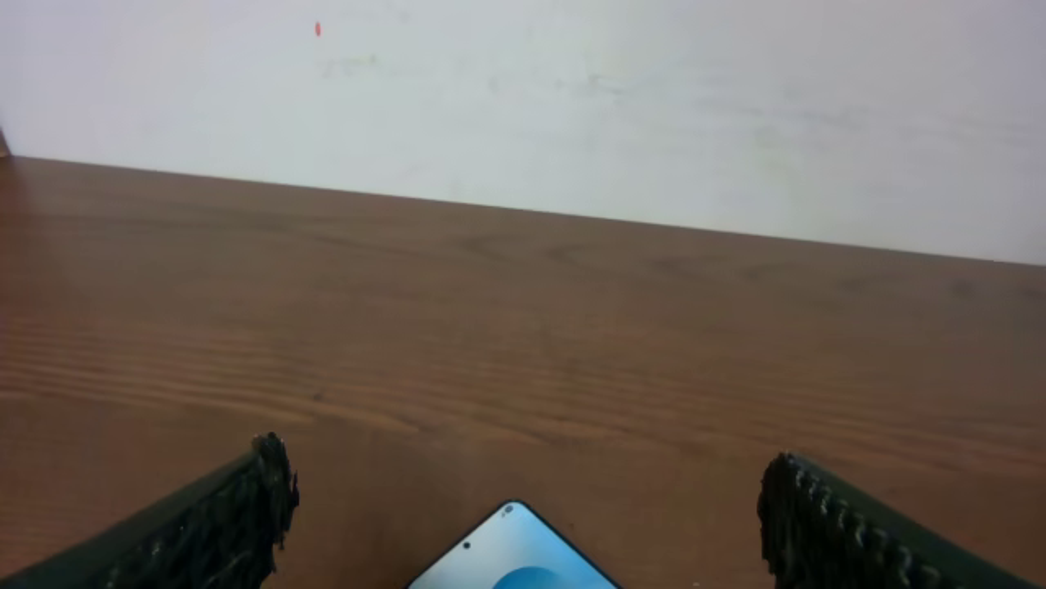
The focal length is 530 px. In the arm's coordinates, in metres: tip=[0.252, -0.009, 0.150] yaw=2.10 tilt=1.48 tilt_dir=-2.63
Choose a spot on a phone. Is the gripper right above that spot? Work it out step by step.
Phone: at (514, 555)
Spot straight below the gripper: below the image
Error right in the image ≈ 0.013 m
Error up in the image ≈ 0.083 m
Image right, in the arm's axes = (cos(yaw), sin(yaw)) = (cos(2.10), sin(2.10)) = (-0.505, 0.863)
Image up, in the arm's axes = (-sin(yaw), cos(yaw)) = (-0.863, -0.505)
Move = error right × image right + error up × image up = 0.013 × (-0.505, 0.863) + 0.083 × (-0.863, -0.505) = (-0.078, -0.031) m
Target = tip + move = (0.252, -0.009) + (-0.078, -0.031) = (0.174, -0.040) m
Distance to move = √((-0.078)² + (-0.031)²) = 0.084 m
Lined up (within 0.02 m)? 0.084 ≥ 0.02, so no
